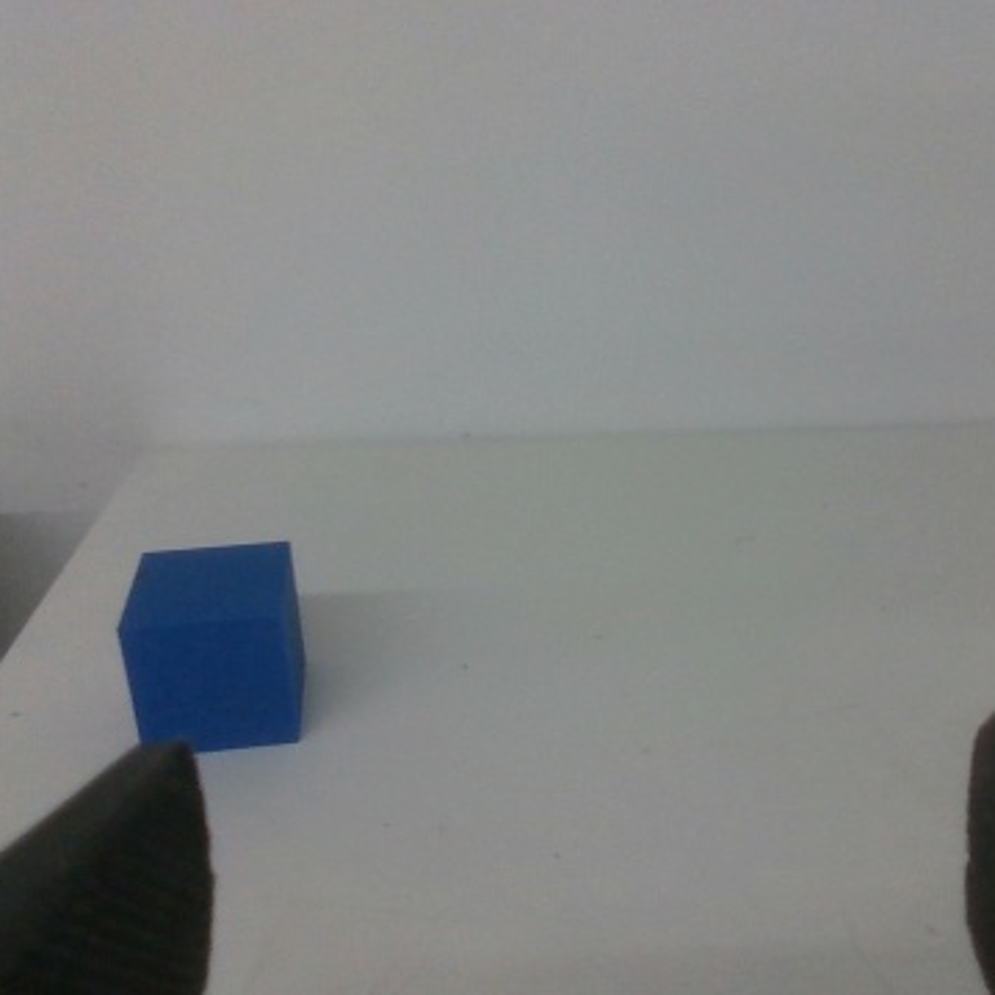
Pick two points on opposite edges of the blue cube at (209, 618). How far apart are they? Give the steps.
True size ≈ 6.8 cm
Endpoints: (204, 548), (219, 746)
Size in the image = sqrt((219 - 204)^2 + (746 - 548)^2) = 199 px
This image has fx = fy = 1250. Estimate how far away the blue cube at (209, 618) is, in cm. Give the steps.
Depth = focal length * true size / size in the image = 1250 * 6.8 / 199 = 42.7 cm
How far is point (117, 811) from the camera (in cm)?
9.9
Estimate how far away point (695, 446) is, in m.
0.645
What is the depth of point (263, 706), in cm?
41.5
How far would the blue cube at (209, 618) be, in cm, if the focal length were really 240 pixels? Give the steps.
Depth = focal length * true size / size in the image = 240 * 6.8 / 199 = 8.2 cm
